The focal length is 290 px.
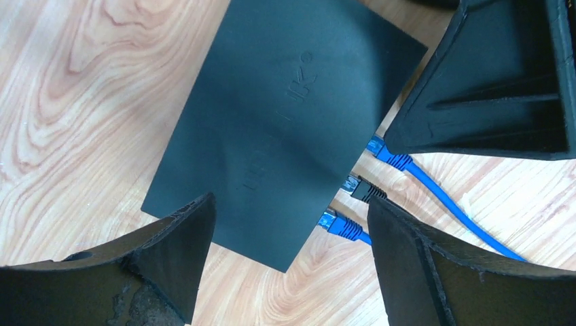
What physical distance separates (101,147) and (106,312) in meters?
0.156

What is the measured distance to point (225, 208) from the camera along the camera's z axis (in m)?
0.176

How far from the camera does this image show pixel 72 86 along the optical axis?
6.88 inches

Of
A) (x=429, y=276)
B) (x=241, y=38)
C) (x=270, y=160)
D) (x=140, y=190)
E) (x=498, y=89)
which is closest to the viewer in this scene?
(x=429, y=276)

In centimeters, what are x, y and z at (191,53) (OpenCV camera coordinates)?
(-6.0, -6.6, 17.2)

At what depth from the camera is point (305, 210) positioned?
177 mm

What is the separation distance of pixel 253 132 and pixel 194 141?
33 millimetres

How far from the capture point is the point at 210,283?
0.732ft

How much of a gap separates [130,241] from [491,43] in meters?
0.141

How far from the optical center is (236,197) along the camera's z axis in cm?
17.4

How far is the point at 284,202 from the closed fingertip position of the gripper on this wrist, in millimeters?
27

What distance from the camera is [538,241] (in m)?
0.222

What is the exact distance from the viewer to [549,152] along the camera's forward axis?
0.107m

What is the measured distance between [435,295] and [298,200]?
4.07 inches

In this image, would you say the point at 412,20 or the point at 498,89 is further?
the point at 412,20

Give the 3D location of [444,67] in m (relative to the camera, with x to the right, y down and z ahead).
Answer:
(0.063, -0.041, 0.122)

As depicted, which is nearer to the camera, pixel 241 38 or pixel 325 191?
pixel 241 38

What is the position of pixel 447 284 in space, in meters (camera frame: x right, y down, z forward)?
(0.039, 0.030, 0.073)

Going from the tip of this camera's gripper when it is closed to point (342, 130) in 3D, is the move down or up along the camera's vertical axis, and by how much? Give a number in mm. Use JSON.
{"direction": "up", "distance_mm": 37}

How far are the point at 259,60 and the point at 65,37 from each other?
116 millimetres

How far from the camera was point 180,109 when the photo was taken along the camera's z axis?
0.182 metres

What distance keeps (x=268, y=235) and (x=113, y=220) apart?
0.112 meters

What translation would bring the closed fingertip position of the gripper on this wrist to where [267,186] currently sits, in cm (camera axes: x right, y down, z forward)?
(-1.4, -0.5, 2.3)

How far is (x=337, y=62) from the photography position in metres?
0.152

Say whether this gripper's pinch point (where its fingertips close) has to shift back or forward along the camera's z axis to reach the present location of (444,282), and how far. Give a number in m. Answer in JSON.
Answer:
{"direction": "back", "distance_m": 0.075}

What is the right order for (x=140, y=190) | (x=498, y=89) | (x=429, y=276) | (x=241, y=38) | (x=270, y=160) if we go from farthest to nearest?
(x=140, y=190) → (x=270, y=160) → (x=241, y=38) → (x=498, y=89) → (x=429, y=276)

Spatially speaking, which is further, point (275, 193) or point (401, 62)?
point (275, 193)
